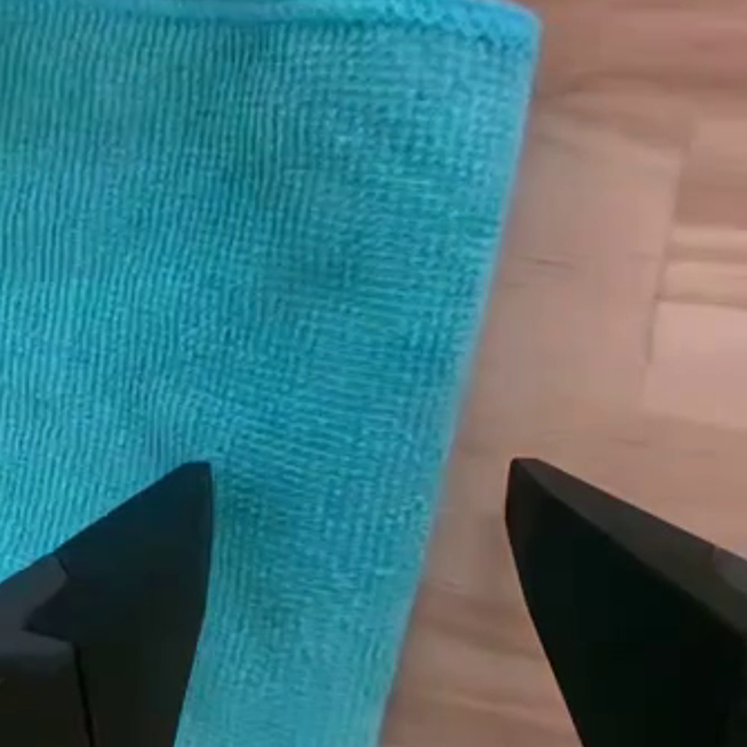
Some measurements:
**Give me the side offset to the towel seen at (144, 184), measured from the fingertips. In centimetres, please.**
Best guess: 3.8cm left.

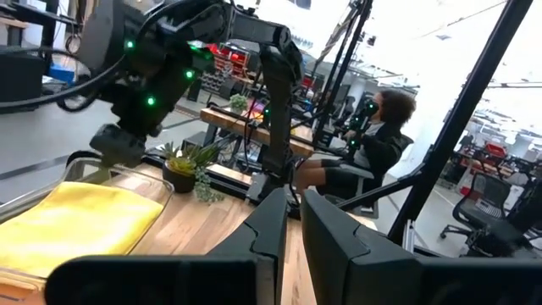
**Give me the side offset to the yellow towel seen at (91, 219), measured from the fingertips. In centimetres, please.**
Best guess: 27.8cm left.

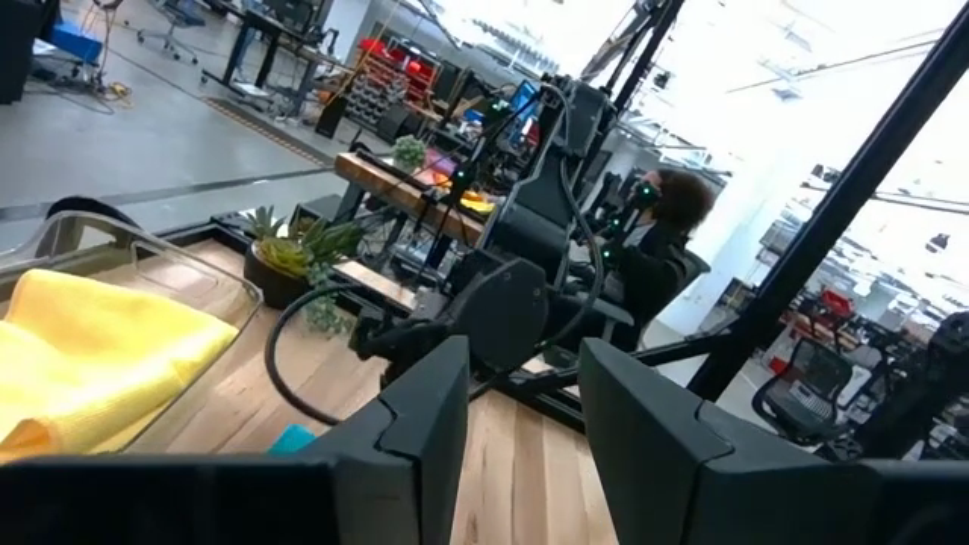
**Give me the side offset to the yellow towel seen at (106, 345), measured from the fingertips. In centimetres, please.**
Best guess: 27.7cm left.

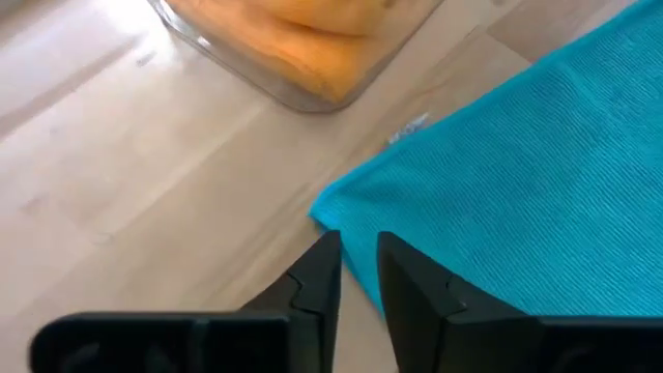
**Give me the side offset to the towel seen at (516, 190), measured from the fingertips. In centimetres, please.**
Best guess: 7.9cm right.

